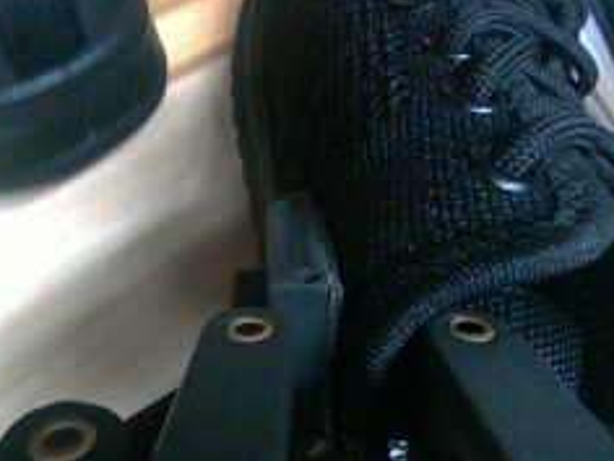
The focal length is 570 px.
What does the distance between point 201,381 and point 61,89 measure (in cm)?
10.2

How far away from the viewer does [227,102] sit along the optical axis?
0.662 feet

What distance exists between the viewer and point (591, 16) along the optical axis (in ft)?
0.720

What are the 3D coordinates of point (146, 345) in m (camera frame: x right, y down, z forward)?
(-0.049, 0.035, 0.170)

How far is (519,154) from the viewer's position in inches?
3.75

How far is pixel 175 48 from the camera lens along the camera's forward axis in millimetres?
197

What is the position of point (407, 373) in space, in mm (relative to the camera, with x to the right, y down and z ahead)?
(14, 20, 81)

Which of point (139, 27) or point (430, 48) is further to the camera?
point (139, 27)

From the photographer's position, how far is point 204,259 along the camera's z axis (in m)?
0.183

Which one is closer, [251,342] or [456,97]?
[251,342]

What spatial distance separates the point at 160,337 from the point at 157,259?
25 mm

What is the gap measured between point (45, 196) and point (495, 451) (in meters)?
0.162

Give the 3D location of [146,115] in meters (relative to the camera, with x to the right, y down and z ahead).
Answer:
(-0.049, -0.035, 0.168)

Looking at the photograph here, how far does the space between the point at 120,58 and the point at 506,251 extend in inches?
4.42

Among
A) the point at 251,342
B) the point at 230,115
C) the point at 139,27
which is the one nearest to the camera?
the point at 251,342

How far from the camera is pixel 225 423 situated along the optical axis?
0.189ft

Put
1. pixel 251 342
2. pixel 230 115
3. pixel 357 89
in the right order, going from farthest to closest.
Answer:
pixel 230 115, pixel 357 89, pixel 251 342

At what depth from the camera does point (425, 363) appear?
0.075 metres

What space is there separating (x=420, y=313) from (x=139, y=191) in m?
0.129

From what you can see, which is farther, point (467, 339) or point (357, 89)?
point (357, 89)

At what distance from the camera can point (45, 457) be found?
55 millimetres

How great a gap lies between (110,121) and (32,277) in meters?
0.056

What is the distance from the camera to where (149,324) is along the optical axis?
0.567 feet
